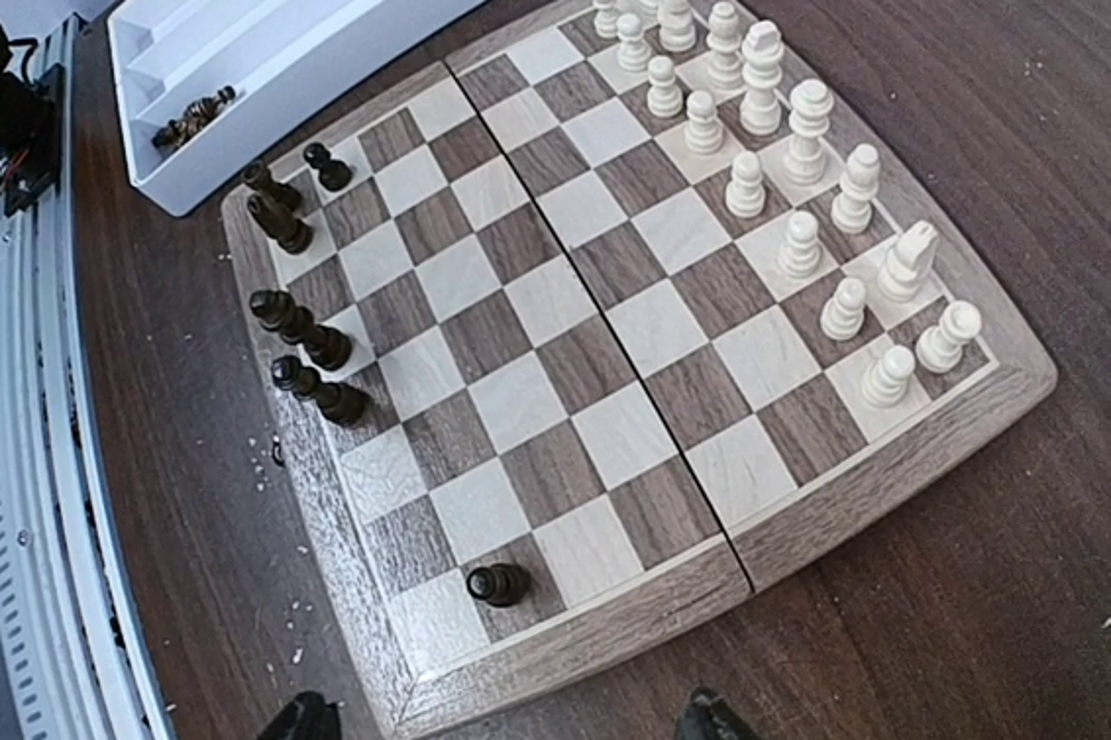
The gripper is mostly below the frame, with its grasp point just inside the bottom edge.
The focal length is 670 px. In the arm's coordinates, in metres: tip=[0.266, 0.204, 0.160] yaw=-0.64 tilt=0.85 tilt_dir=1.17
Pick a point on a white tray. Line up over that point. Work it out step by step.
White tray: at (289, 24)
Where the gripper would land: (606, 673)
Gap right in the picture: about -0.174 m
Gap up in the picture: about 0.386 m
Picture right, in the arm's axes = (cos(yaw), sin(yaw)) = (cos(-0.64), sin(-0.64)) = (0.802, -0.597)
Picture up, in the arm's axes = (-sin(yaw), cos(yaw)) = (0.597, 0.802)
Move = gap right * picture right + gap up * picture up = -0.174 * (0.802, -0.597) + 0.386 * (0.597, 0.802) = (0.091, 0.413) m
New position = tip + move = (0.266, 0.204) + (0.091, 0.413) = (0.357, 0.617) m
Length of the move = sqrt(0.091^2 + 0.413^2) = 0.423 m
Lined up already (within 0.02 m)? 0.423 >= 0.02, so no
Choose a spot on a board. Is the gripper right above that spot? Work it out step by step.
Board: at (615, 411)
Where the gripper would land: (606, 673)
Gap right in the picture: about 0.009 m
Gap up in the picture: about 0.092 m
Picture right, in the arm's axes = (cos(yaw), sin(yaw)) = (cos(-0.64), sin(-0.64)) = (0.802, -0.597)
Picture up, in the arm's axes = (-sin(yaw), cos(yaw)) = (0.597, 0.802)
Move = gap right * picture right + gap up * picture up = 0.009 * (0.802, -0.597) + 0.092 * (0.597, 0.802) = (0.062, 0.068) m
New position = tip + move = (0.266, 0.204) + (0.062, 0.068) = (0.328, 0.272) m
Length of the move = sqrt(0.062^2 + 0.068^2) = 0.092 m
Lined up (within 0.02 m)? 0.092 >= 0.02, so no
